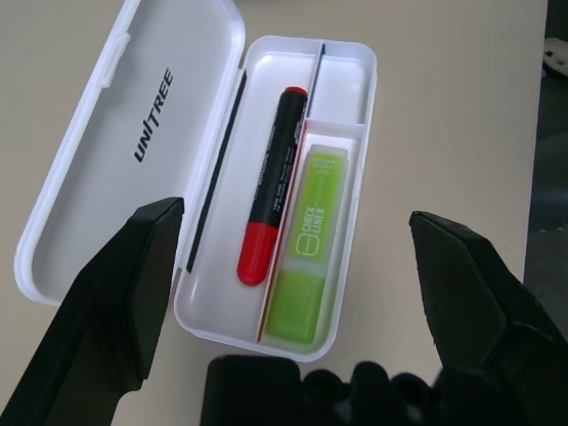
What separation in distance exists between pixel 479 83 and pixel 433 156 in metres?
0.06

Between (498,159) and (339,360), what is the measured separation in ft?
0.49

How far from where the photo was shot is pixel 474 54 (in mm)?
267

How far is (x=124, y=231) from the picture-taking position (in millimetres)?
96

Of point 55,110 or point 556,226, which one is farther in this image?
point 556,226

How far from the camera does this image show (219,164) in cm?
25.4

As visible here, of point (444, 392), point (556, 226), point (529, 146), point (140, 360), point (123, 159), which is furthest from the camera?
point (556, 226)

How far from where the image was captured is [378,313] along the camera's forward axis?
0.710ft

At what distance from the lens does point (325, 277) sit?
0.22 metres

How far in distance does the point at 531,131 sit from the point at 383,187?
3.72 inches

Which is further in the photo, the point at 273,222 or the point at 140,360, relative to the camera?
the point at 273,222

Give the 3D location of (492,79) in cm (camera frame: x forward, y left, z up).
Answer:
(25.9, -13.3, 8.5)

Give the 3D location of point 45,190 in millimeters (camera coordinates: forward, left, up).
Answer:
(155, 93, 9)

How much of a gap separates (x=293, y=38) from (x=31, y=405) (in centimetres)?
26.3

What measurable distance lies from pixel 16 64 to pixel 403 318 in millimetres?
343

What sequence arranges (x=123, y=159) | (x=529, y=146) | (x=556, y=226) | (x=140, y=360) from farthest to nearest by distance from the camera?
(x=556, y=226), (x=529, y=146), (x=123, y=159), (x=140, y=360)

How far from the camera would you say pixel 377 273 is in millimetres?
224

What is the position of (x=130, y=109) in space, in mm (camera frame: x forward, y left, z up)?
(193, 75, 51)

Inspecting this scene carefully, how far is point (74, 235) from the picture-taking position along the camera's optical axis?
0.549ft

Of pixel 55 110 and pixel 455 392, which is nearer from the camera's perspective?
pixel 455 392

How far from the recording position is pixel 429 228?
11.0 cm

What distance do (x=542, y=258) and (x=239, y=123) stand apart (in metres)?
0.77

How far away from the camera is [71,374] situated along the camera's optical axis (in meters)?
0.07
